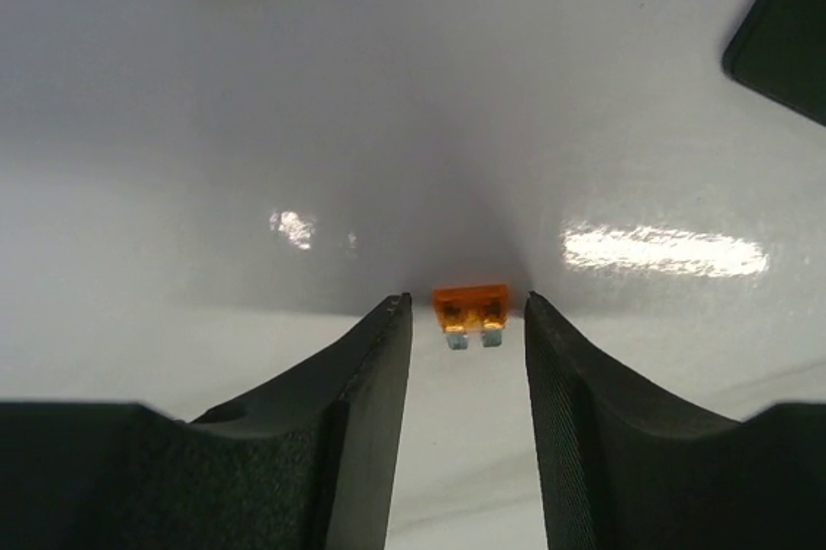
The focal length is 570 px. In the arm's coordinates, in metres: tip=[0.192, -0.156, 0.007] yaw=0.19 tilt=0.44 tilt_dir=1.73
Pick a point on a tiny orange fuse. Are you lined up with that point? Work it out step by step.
Tiny orange fuse: at (469, 310)
Spot straight below the gripper: (442, 301)
Gap right in the picture ≈ 0.006 m
Gap up in the picture ≈ -0.001 m
Picture right, in the arm's axes = (cos(yaw), sin(yaw)) = (cos(0.19), sin(0.19)) = (0.982, 0.189)
Picture up, in the arm's axes = (-sin(yaw), cos(yaw)) = (-0.189, 0.982)
Move = gap right × picture right + gap up × picture up = 0.006 × (0.982, 0.189) + (-0.001) × (-0.189, 0.982) = (0.006, 0.000) m
Target = tip + move = (0.192, -0.156) + (0.006, 0.000) = (0.198, -0.156) m
Distance to move = √(0.006² + 0.000²) = 0.006 m
Lined up (within 0.02 m)? 0.006 < 0.02, so yes
